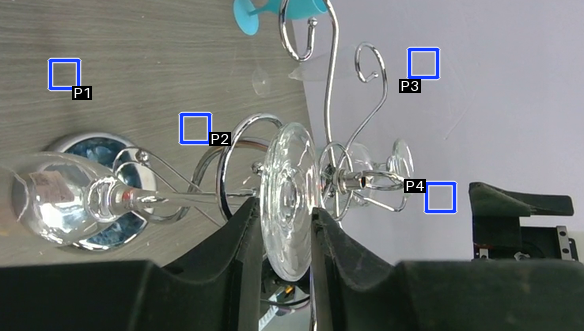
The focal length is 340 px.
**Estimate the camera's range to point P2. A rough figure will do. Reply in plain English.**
Estimated at 0.55 m.

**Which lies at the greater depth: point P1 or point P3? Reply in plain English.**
I'd go with point P3.

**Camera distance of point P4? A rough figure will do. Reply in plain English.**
About 0.80 m.

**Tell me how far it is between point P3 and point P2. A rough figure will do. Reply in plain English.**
0.51 m

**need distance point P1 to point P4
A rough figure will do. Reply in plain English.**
Just about 0.76 m.

